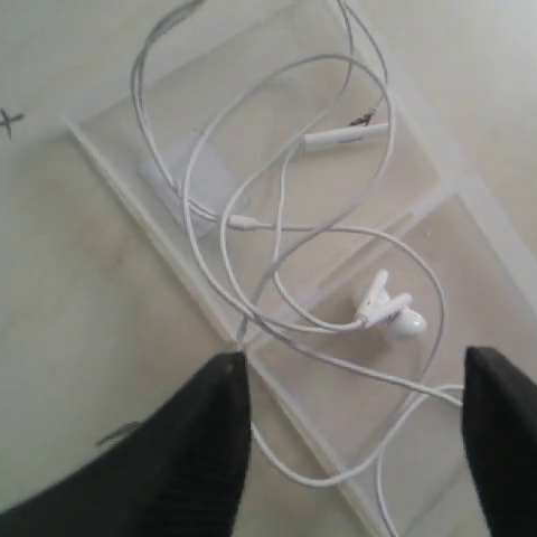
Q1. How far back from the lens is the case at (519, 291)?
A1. About 23.0 centimetres

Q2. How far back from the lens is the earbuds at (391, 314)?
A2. About 21.0 centimetres

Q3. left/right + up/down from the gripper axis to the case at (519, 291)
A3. Right: 6.9 centimetres, down: 2.7 centimetres

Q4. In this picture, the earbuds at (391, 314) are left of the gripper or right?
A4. Right

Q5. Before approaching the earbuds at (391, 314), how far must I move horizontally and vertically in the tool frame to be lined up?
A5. Right: 1.4 centimetres, down: 2.7 centimetres

